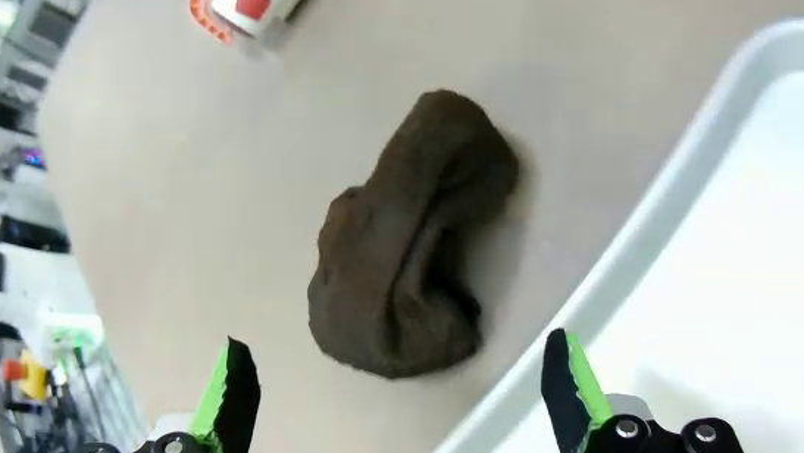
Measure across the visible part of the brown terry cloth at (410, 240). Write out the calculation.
Actual size ≈ 13.1 cm
Endpoints: (380, 374), (444, 90)
Size in the image = √((444 − 380)² + (374 − 90)²) = 291 px
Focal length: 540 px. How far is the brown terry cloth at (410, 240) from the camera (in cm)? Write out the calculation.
Depth = focal length × actual size ÷ size in the image = 540 × 13.1 ÷ 291 = 24.3 cm
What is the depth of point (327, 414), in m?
0.30
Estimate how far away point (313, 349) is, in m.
0.31
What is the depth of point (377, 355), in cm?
22.7
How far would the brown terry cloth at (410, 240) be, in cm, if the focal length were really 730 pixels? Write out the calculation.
Depth = focal length × actual size ÷ size in the image = 730 × 13.1 ÷ 291 = 32.9 cm
